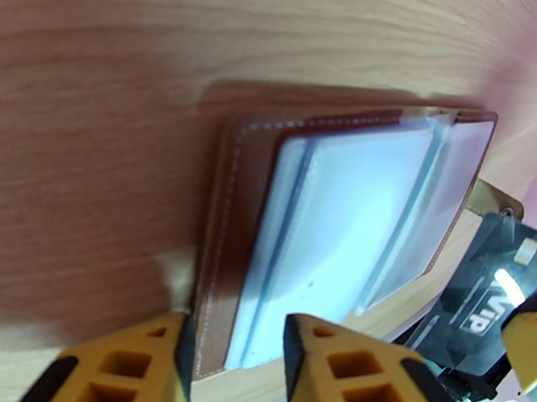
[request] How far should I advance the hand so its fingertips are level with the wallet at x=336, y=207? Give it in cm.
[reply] 1.7 cm
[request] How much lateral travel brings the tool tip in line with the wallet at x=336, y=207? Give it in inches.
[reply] 1.0 in to the right
